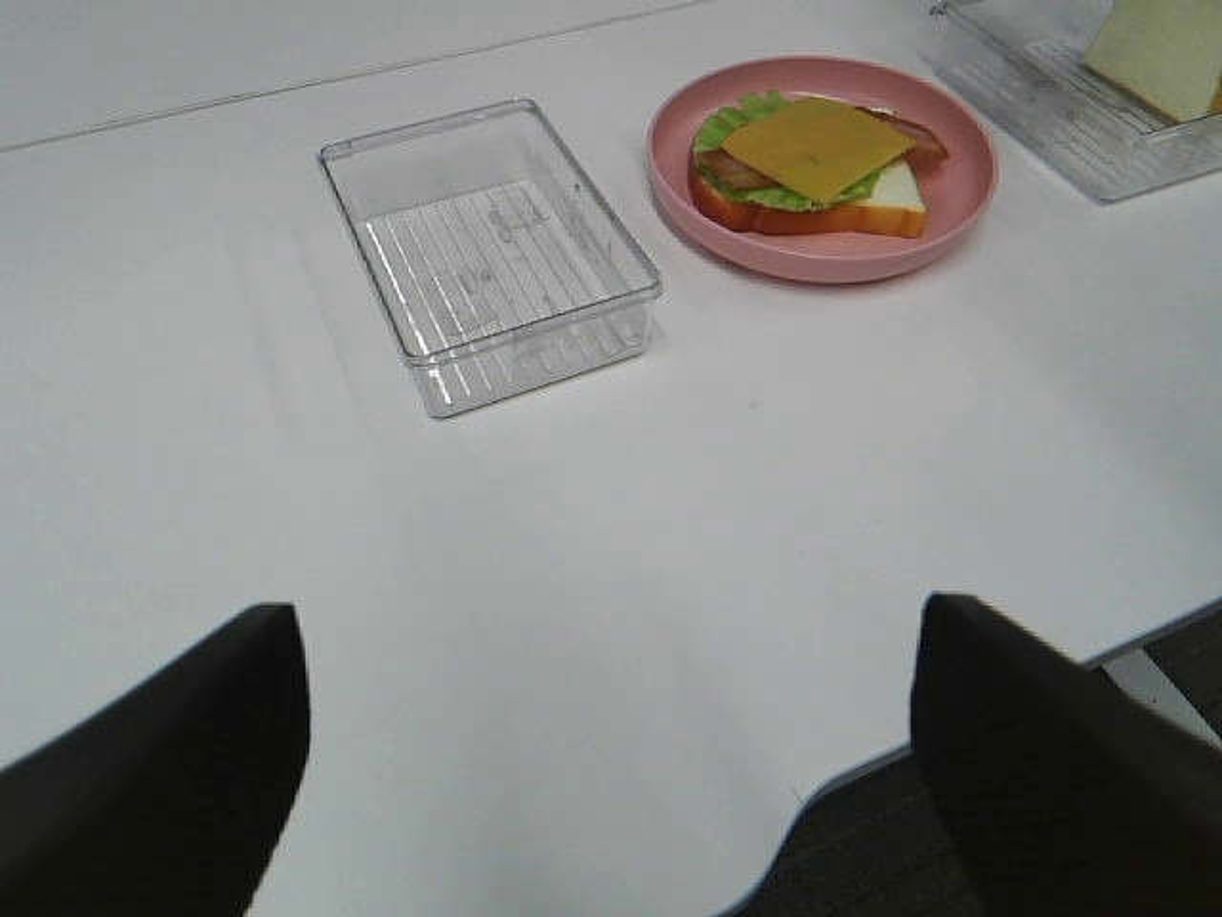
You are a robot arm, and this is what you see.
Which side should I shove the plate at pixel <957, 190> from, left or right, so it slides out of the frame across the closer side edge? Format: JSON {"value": "left"}
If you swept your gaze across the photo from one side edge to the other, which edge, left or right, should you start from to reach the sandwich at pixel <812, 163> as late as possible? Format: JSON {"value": "left"}
